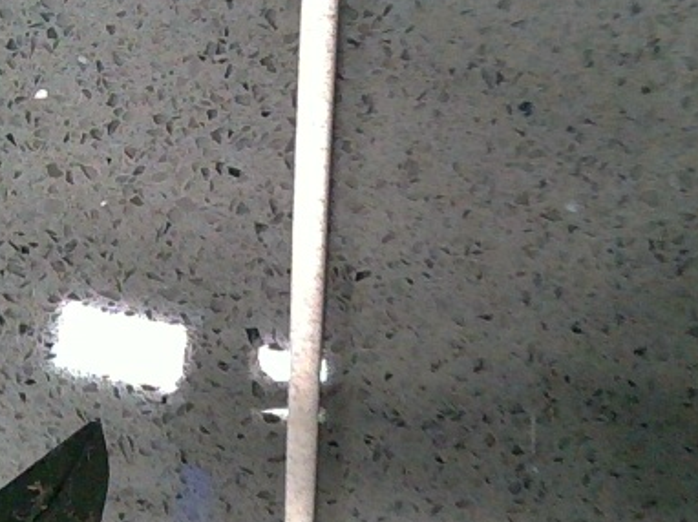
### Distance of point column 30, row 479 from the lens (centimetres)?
Roughly 8.5 centimetres from the viewpoint.

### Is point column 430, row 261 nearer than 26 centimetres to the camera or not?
Yes

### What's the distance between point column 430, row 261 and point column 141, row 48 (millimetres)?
Around 70 millimetres.

